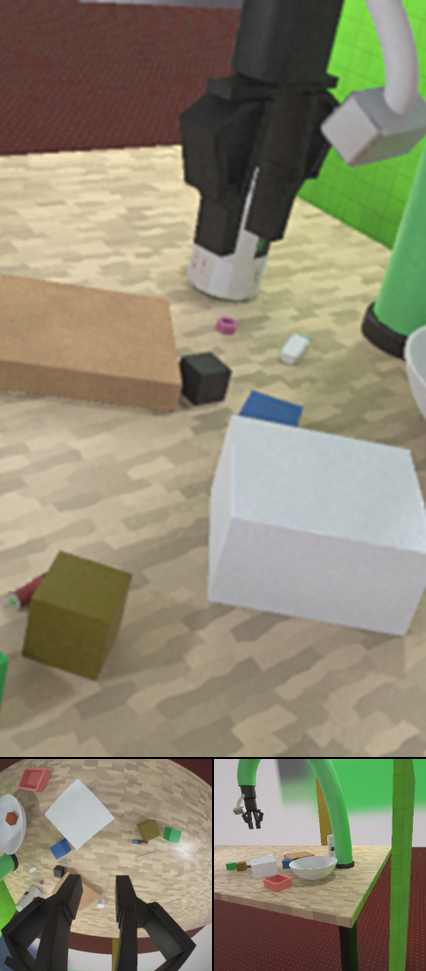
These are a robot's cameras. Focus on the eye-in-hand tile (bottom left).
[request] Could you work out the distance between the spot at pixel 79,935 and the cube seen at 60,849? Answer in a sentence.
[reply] The direct distance between the spot at pixel 79,935 and the cube seen at 60,849 works out to 279.2 centimetres.
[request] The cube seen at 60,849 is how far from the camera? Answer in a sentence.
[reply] The distance from the camera to the cube seen at 60,849 comes out to 24.6 centimetres.
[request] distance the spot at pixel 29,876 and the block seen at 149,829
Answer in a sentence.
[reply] The direct distance between the spot at pixel 29,876 and the block seen at 149,829 works out to 44.6 centimetres.
